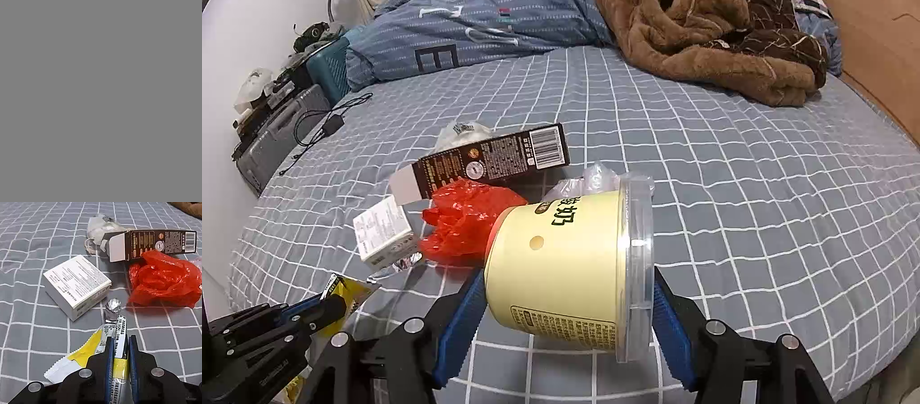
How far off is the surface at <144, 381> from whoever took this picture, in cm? 7 cm.
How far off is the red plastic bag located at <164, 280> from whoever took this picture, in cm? 19 cm.
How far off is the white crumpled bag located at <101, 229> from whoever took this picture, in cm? 31 cm.
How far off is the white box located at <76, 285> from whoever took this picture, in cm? 21 cm.
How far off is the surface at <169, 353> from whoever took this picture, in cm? 19 cm.
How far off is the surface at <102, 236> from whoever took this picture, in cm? 30 cm.
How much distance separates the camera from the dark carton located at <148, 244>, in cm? 22 cm.
